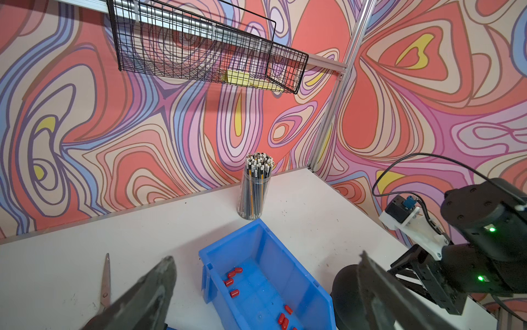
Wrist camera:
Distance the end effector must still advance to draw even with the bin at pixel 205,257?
166 millimetres more.
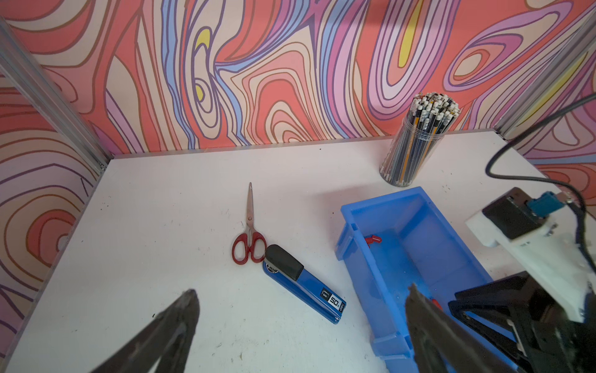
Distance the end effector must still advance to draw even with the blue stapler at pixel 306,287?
152 millimetres more.
